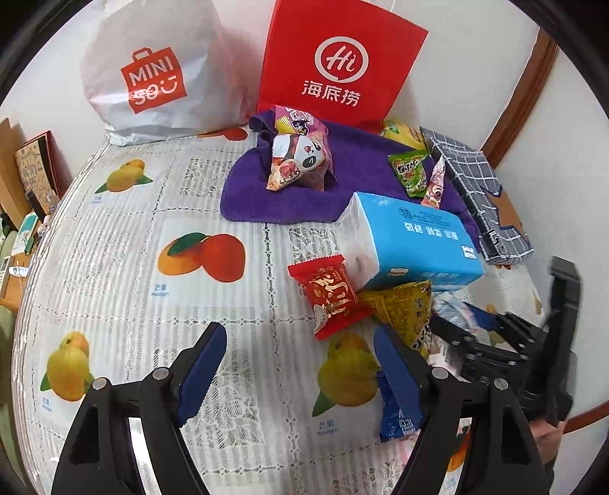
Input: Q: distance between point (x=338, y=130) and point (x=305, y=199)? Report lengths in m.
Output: The distance of point (x=338, y=130) from point (x=305, y=199) is about 0.218 meters.
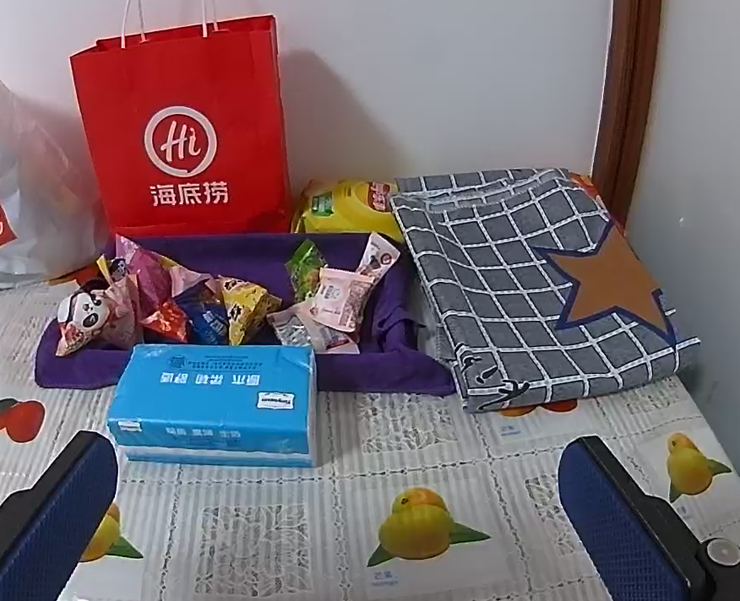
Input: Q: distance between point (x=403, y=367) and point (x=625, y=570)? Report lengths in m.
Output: The distance of point (x=403, y=367) from point (x=625, y=570) is about 0.365 meters.
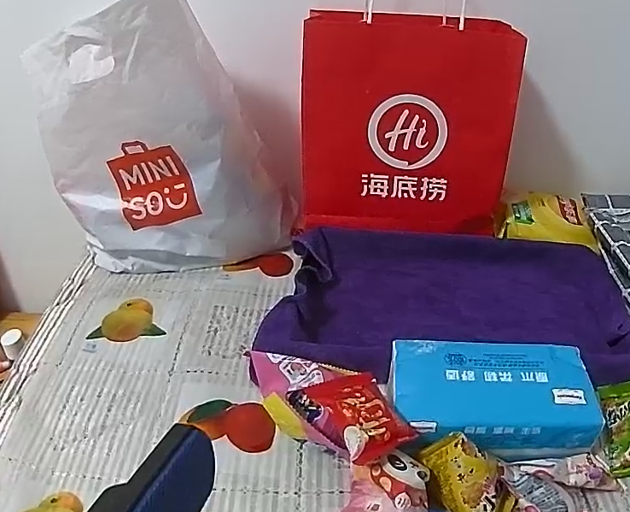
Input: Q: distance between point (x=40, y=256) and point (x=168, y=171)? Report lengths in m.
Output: The distance of point (x=40, y=256) from point (x=168, y=171) is about 0.414 meters.
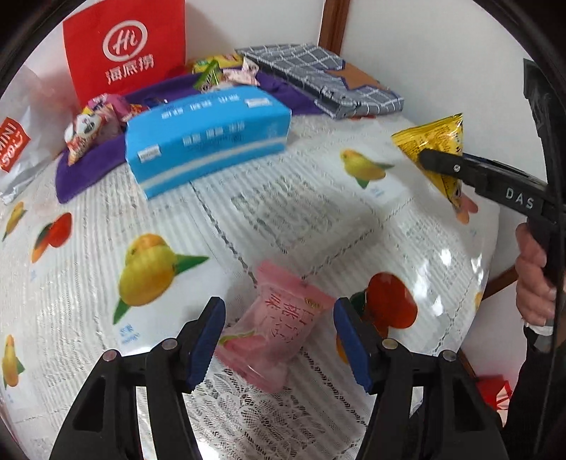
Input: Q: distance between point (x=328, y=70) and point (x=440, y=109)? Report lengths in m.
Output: The distance of point (x=328, y=70) from point (x=440, y=109) is about 0.303 meters.
